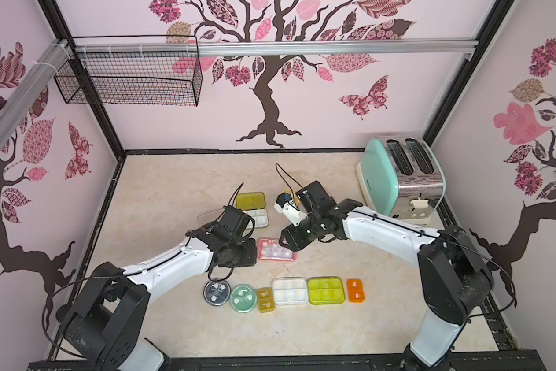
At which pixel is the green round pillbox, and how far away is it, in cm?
(243, 297), 86.4 cm
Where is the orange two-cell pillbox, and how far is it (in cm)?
(356, 294), 86.4 cm
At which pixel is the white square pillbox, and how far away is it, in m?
(289, 290), 0.879 m
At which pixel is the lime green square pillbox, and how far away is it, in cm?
(322, 290), 88.1 cm
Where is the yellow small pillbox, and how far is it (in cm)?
(266, 302), 84.5 cm
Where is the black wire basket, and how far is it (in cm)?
(155, 78), 81.2 cm
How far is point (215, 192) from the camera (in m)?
1.117
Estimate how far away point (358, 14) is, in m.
0.900
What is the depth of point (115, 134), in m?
1.185
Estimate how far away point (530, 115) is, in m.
0.794
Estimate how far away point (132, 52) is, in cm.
92.5
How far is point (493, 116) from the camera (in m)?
0.913
